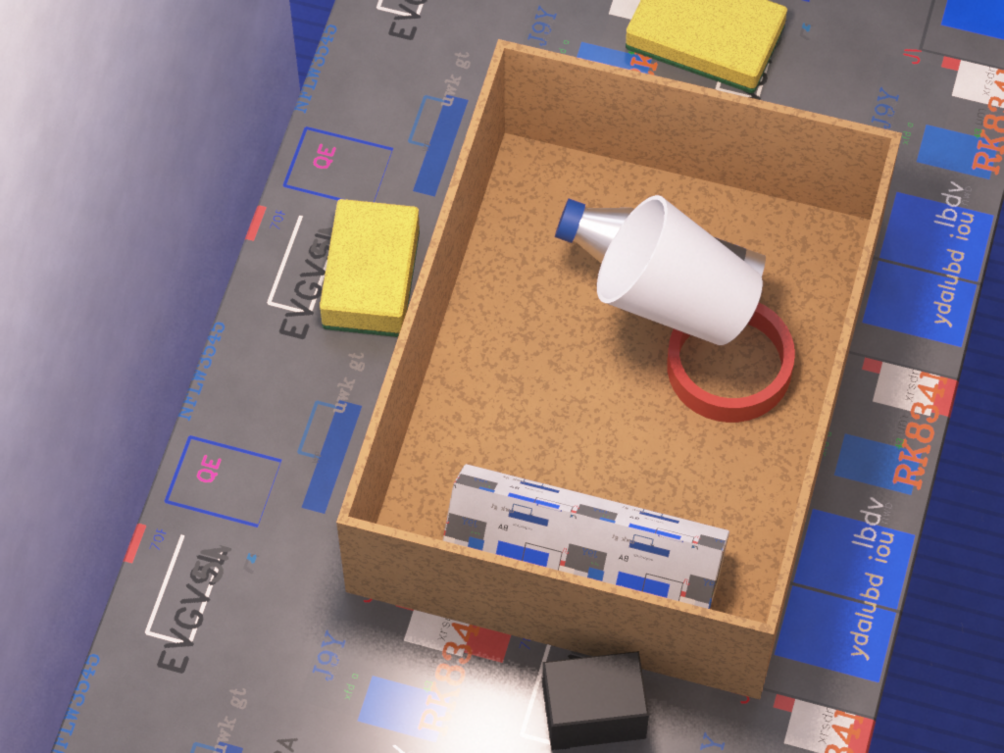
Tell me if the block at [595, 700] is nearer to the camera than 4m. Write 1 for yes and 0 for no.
1
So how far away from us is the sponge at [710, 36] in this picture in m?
2.24m
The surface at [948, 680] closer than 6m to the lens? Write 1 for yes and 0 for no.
1
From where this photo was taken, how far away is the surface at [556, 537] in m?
2.03m
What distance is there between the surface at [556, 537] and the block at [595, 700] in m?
0.12m
